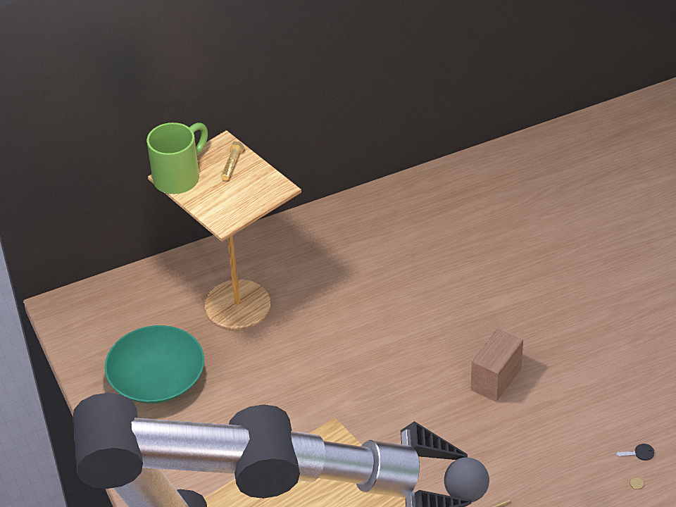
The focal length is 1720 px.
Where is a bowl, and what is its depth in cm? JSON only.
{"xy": [154, 364], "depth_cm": 259.4}
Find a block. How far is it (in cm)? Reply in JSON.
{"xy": [496, 365], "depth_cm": 249.0}
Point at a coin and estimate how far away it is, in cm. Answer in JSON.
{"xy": [636, 483], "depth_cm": 241.6}
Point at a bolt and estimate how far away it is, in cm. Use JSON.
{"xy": [232, 158], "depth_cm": 249.8}
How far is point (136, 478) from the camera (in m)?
2.073
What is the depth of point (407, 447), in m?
2.181
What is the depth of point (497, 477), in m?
2.433
